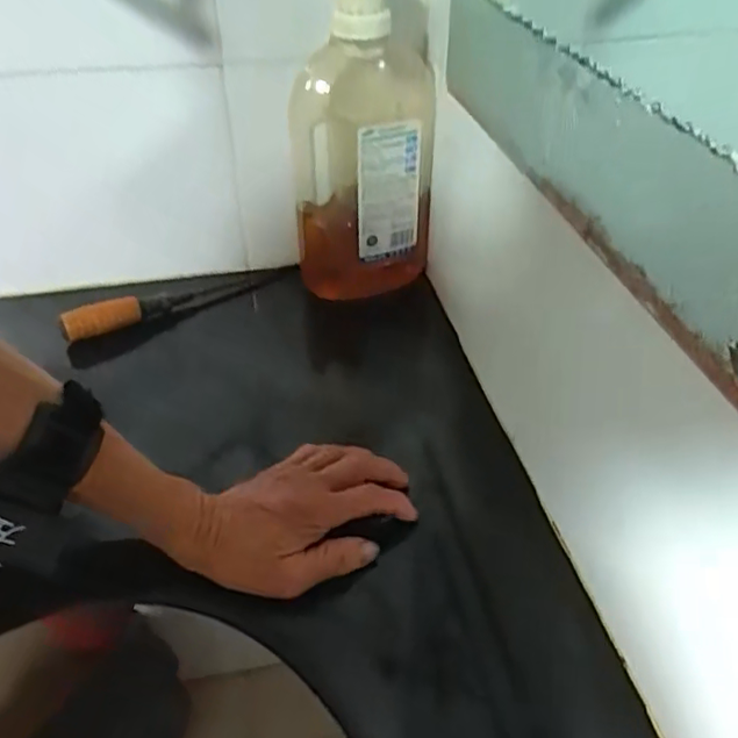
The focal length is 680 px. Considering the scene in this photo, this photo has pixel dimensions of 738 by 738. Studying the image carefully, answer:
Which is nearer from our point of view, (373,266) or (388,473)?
(388,473)

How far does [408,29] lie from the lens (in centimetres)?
53.0

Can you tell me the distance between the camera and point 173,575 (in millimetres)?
418

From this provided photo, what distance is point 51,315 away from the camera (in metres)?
0.642

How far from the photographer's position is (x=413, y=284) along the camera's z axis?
63.3 cm

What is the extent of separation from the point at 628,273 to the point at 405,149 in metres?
0.302

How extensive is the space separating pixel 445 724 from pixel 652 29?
0.612m

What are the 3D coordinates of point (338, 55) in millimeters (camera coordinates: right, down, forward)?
(-23, -240, 526)

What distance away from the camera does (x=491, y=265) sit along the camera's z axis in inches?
21.12

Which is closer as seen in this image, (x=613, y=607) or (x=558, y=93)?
(x=558, y=93)

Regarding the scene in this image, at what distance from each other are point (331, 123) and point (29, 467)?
353mm

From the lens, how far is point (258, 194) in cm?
61.2

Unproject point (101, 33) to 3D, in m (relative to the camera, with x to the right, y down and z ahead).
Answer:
(-0.206, -0.260, 0.533)

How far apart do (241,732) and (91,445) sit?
1016mm

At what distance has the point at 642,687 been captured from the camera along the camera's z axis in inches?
13.76

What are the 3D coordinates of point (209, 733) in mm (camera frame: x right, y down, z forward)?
(-281, 645, 1195)

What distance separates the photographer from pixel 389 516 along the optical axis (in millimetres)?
425

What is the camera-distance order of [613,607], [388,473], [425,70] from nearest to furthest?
1. [613,607]
2. [388,473]
3. [425,70]

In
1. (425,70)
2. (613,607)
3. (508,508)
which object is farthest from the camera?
(425,70)

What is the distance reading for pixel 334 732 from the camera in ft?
3.655

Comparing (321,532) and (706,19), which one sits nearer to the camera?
(321,532)

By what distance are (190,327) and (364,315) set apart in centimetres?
16.0

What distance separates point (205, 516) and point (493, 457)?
0.738 feet
